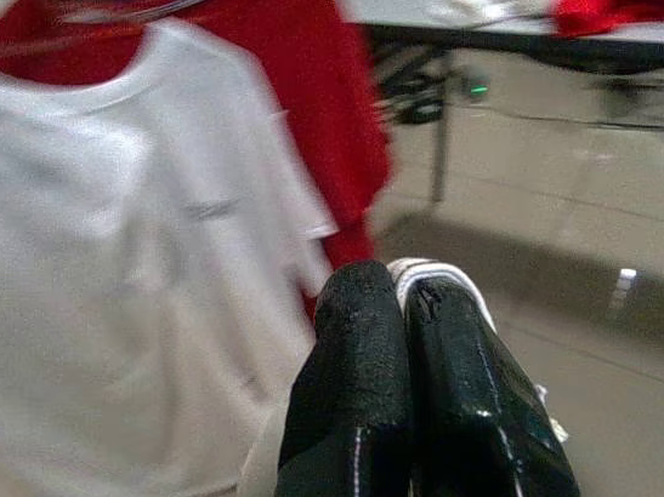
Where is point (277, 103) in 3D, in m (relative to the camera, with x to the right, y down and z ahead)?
(-0.056, -0.148, 0.509)

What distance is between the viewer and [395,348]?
0.066m

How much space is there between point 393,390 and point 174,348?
1.578ft

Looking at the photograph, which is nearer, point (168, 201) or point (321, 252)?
point (168, 201)

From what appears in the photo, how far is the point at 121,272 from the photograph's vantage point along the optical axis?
422mm

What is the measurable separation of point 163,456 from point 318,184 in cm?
40.9

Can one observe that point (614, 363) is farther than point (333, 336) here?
Yes

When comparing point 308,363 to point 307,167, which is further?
point 307,167

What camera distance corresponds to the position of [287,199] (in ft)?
1.731

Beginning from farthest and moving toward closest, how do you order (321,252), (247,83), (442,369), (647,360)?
(647,360), (321,252), (247,83), (442,369)

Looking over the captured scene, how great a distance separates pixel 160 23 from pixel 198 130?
0.301 ft

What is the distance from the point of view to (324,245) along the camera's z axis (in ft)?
1.972

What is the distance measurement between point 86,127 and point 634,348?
103.1 cm

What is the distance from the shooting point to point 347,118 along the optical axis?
536 mm

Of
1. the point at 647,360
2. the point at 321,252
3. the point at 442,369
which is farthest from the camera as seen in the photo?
the point at 647,360

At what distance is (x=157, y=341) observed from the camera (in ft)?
1.602

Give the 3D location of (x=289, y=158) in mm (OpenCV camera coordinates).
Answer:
(-44, -94, 518)

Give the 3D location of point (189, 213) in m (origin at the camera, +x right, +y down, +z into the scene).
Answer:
(-0.136, -0.033, 0.481)

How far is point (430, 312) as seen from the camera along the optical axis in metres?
0.074

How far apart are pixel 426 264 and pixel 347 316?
0.025 m

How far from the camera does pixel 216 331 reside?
53.9 cm

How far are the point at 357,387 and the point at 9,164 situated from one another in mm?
408

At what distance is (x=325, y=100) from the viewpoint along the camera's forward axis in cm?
52.1
